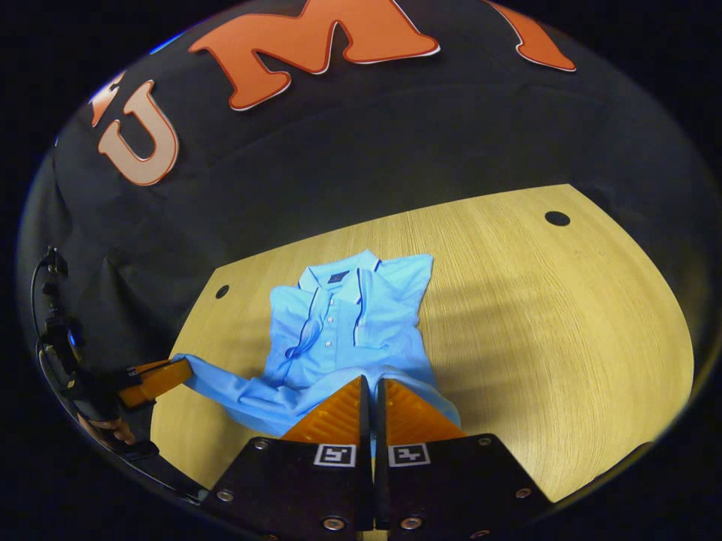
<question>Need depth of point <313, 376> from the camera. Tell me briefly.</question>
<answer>29.7 cm, roughly.</answer>
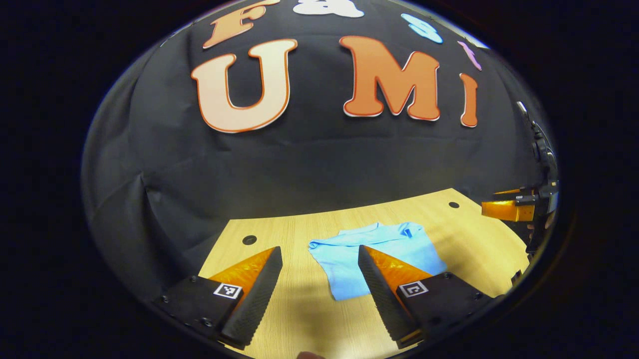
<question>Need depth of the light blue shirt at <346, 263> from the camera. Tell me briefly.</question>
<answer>35.8 cm, roughly.</answer>
